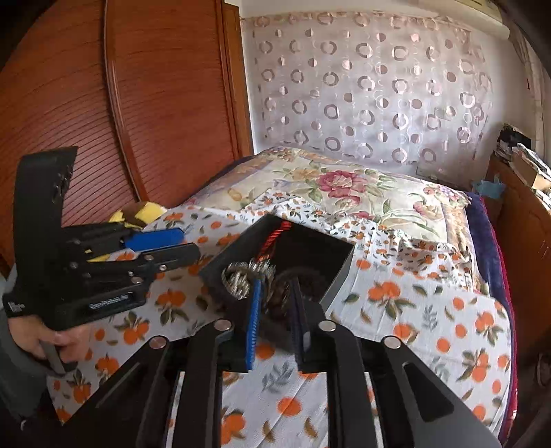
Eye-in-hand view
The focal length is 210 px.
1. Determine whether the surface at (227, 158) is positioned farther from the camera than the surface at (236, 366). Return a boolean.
True
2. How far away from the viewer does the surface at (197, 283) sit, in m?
0.275
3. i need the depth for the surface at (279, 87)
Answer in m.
1.757
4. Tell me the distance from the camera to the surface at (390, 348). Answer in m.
0.062
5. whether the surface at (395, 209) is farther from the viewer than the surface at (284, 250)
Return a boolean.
True
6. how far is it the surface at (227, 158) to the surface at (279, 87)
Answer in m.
1.143
